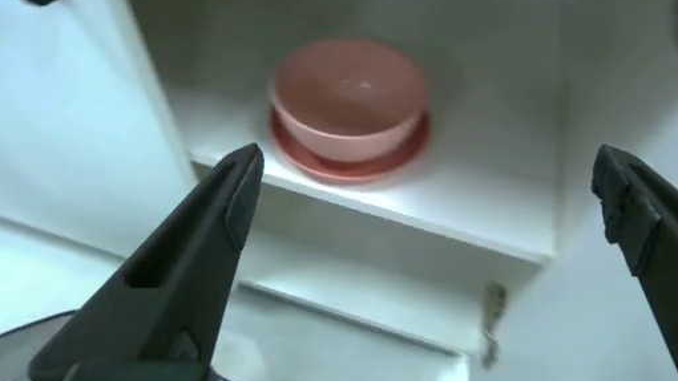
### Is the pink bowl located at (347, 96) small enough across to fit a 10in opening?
yes

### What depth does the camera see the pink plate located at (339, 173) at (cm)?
Maybe 40.2cm.

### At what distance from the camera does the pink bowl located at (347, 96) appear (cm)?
The pink bowl located at (347, 96) sits about 44.0cm away.

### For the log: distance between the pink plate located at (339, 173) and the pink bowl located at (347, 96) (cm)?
It comes to 8.7cm.

